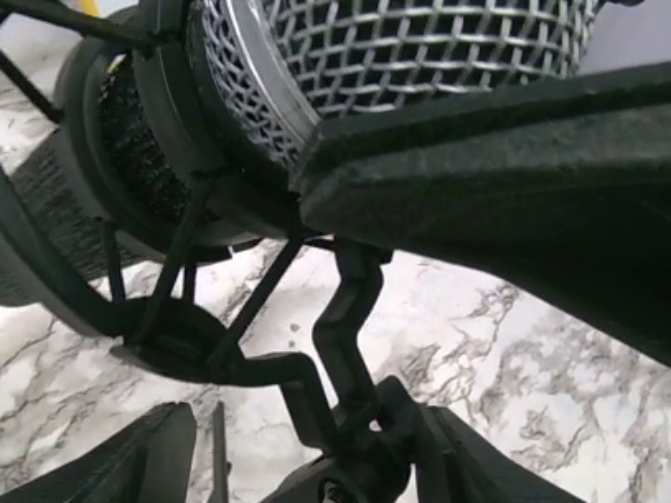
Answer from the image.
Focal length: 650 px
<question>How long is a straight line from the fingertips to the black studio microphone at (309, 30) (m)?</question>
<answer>0.092 m</answer>
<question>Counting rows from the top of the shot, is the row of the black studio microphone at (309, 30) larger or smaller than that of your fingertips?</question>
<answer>smaller</answer>
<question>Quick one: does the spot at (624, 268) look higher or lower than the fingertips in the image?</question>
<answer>higher</answer>
